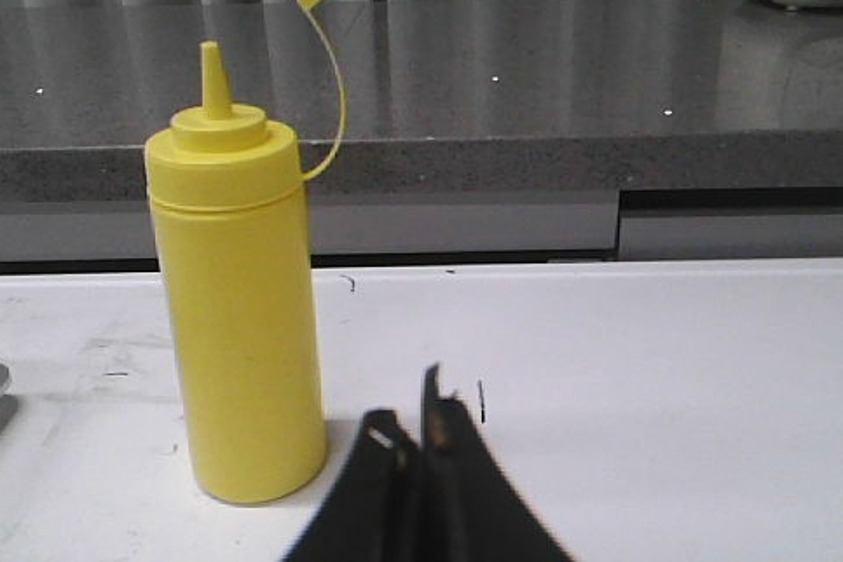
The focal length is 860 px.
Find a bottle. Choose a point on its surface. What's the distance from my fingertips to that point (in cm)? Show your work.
Where the fingertips would meet: pixel (423, 472), depth ≈ 11.7 cm
Bottle: pixel (226, 182), depth ≈ 32.5 cm
Ahead = object depth - fingertip depth = 32.5 - 11.7 = 20.8 cm
Right of the fingertips ≈ -6.9 cm
Down from the fingertips ≈ -5.2 cm
Distance = sqrt(ahead^2 + right^2 + down^2) = sqrt(20.8^2 + (-6.9)^2 + (-5.2)^2) = 22.5 cm
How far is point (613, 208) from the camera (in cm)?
58.9
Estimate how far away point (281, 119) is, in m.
0.621
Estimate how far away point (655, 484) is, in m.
0.390
